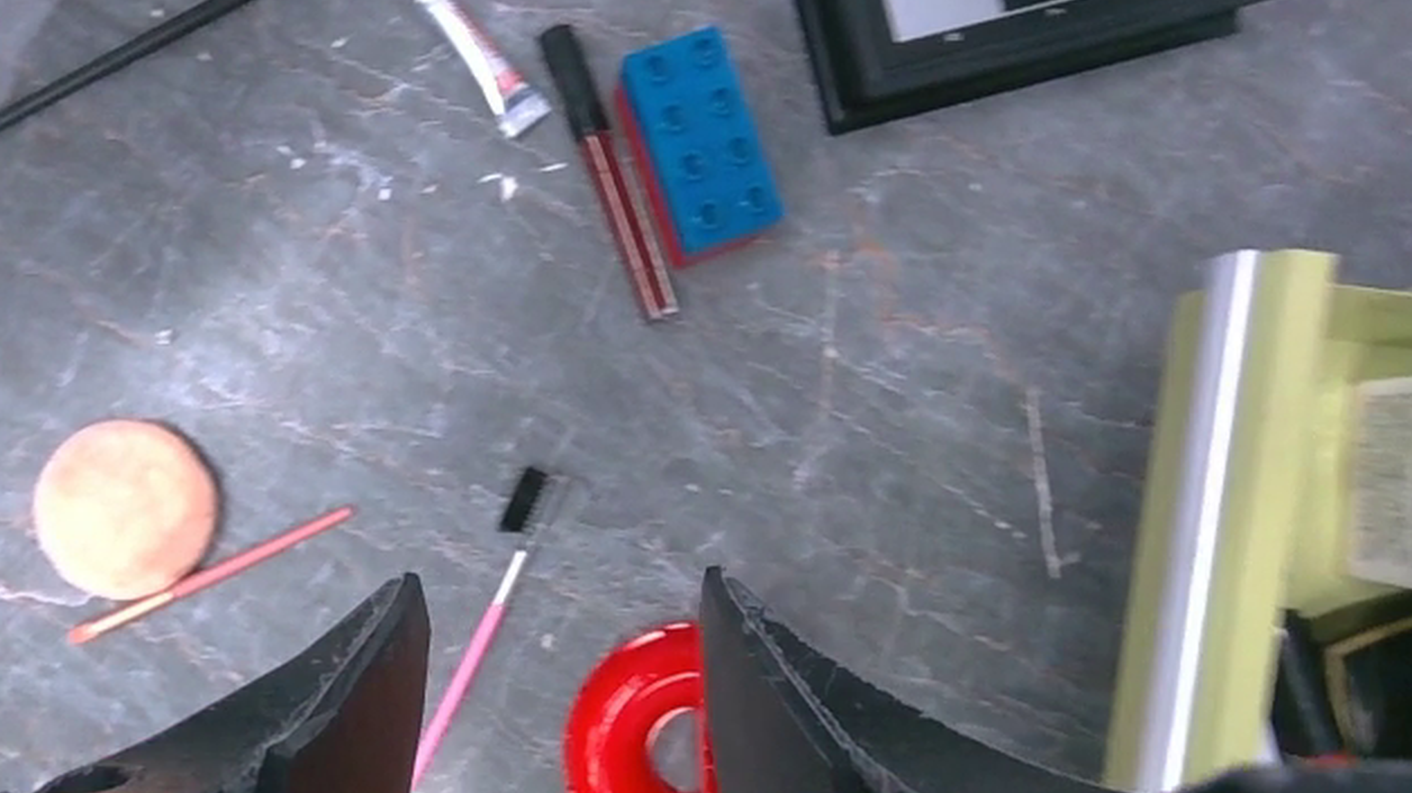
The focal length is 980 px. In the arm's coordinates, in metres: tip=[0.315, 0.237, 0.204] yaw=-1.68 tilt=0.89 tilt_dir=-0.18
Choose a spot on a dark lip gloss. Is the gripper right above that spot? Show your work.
Dark lip gloss: pixel (560, 48)
Where the gripper would land: (526, 534)
Offset right in the picture ≈ 0.012 m
Offset up in the picture ≈ 0.164 m
Picture right, in the arm's axes = (cos(yaw), sin(yaw)) = (cos(-1.68), sin(-1.68)) = (-0.109, -0.994)
Picture up, in the arm's axes = (-sin(yaw), cos(yaw)) = (0.994, -0.109)
Move = offset right * picture right + offset up * picture up = 0.012 * (-0.109, -0.994) + 0.164 * (0.994, -0.109) = (0.162, -0.030) m
New position = tip + move = (0.315, 0.237) + (0.162, -0.030) = (0.477, 0.207) m
Length of the move = sqrt(0.162^2 + (-0.030)^2) = 0.165 m
Lined up (within 0.02 m)? 0.165 >= 0.02, so no
